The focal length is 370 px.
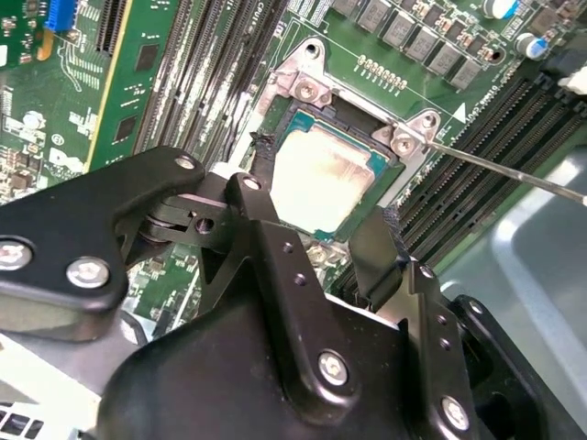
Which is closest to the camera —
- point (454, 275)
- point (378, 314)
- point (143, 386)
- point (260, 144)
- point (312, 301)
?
point (143, 386)

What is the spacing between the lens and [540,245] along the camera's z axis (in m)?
0.157

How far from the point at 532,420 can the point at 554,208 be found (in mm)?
110

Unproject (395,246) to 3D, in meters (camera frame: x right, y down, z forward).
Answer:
(0.036, 0.010, 0.127)

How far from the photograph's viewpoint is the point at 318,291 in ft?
0.255

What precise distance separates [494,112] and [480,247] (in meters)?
0.072

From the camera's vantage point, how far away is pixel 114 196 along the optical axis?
0.258ft

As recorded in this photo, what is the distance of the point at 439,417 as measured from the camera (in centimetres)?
6.3

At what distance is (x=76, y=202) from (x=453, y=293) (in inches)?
6.90

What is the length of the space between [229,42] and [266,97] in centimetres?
2.4

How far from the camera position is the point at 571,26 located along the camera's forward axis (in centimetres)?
12.8

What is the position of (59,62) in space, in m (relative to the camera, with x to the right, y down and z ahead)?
(-0.093, -0.062, 0.144)

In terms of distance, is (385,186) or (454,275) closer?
(385,186)

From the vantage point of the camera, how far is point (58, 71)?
14.6cm

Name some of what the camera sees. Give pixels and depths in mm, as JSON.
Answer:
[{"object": "thin locking lever", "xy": [515, 173], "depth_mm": 107}, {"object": "cpu", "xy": [326, 179], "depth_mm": 160}]

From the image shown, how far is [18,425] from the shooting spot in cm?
21.4

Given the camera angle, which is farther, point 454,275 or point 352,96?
point 454,275

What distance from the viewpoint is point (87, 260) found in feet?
0.203
